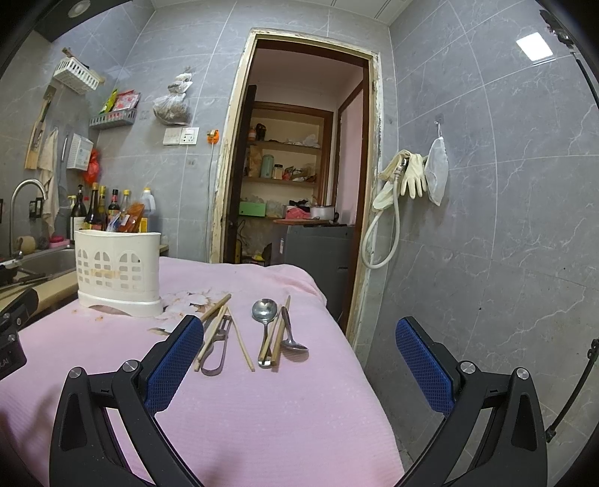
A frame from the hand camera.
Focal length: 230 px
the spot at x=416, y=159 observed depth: 0.81 m
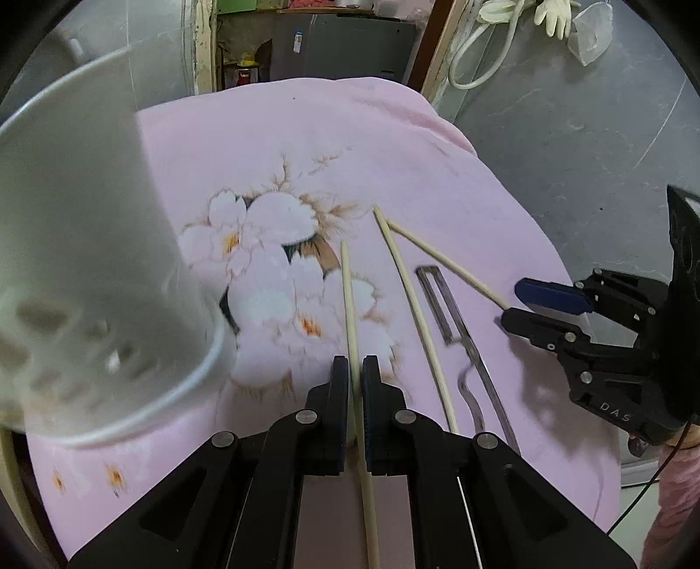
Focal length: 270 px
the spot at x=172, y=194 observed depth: 0.17 m
